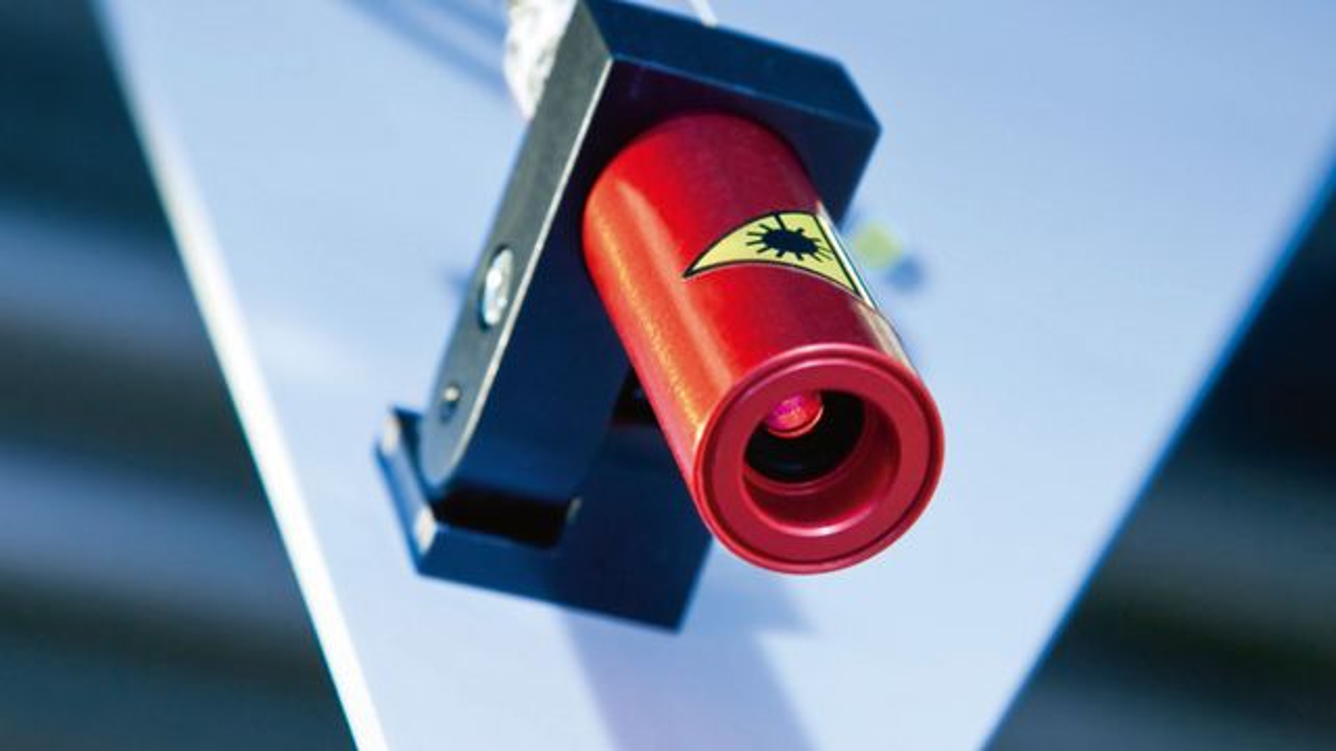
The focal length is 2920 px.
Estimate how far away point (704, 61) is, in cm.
26.8
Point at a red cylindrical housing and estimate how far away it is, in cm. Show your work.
Location: (760, 345)
Endpoints: (652, 132), (865, 558)
Size in the image = sqrt((865 - 652)^2 + (558 - 132)^2) = 476 px
Physical size ≈ 4.0 cm
Distance from the camera = focal length * physical size / size in the image = 2920 * 4.0 / 476 = 24.5 cm
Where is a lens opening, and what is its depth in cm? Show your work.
Location: (808, 443)
Endpoints: (752, 468), (863, 414)
Size in the image = sqrt((863 - 752)^2 + (468 - 414)^2) = 123 px
Physical size ≈ 1.1 cm
Distance from the camera = focal length * physical size / size in the image = 2920 * 1.1 / 123 = 26.1 cm
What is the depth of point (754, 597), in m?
0.30
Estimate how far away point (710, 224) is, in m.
0.25
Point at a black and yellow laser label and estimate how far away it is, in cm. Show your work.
Location: (785, 249)
Endpoints: (706, 249), (848, 257)
Size in the image = sqrt((848 - 706)^2 + (257 - 249)^2) = 142 px
Physical size ≈ 1.2 cm
Distance from the camera = focal length * physical size / size in the image = 2920 * 1.2 / 142 = 24.7 cm
